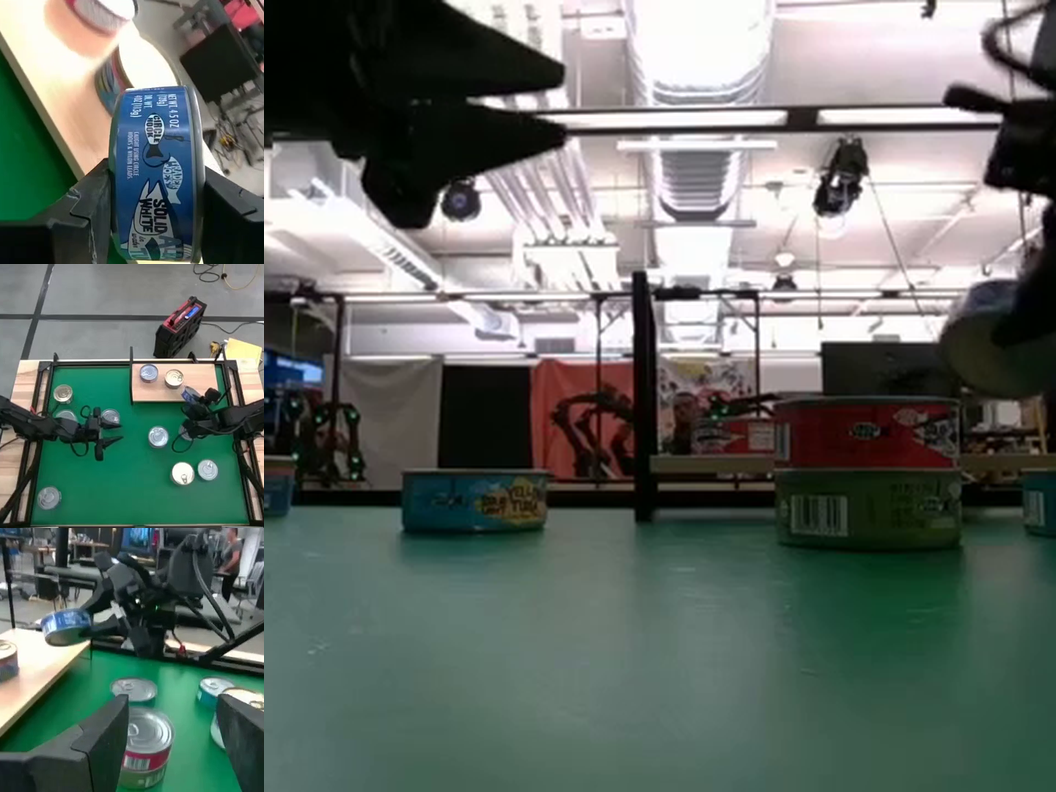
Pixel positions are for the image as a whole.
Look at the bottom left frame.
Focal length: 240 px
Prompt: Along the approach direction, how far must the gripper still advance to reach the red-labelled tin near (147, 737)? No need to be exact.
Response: 6 in

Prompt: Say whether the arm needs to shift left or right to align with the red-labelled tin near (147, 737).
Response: Left

